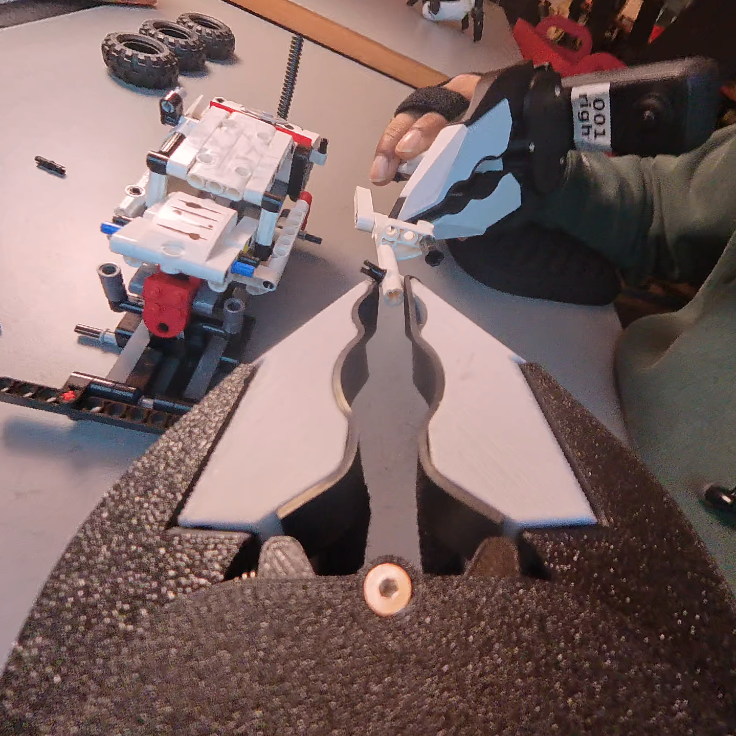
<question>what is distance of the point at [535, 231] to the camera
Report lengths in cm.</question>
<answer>~36.9cm</answer>
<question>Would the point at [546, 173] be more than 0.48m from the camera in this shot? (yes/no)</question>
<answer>No</answer>
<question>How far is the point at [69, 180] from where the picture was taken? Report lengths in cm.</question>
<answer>~26.3cm</answer>
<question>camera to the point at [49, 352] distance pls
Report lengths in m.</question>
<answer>~0.199m</answer>
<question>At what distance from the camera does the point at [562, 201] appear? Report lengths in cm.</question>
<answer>~33.8cm</answer>
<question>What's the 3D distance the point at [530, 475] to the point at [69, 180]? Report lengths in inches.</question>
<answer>~12.6in</answer>
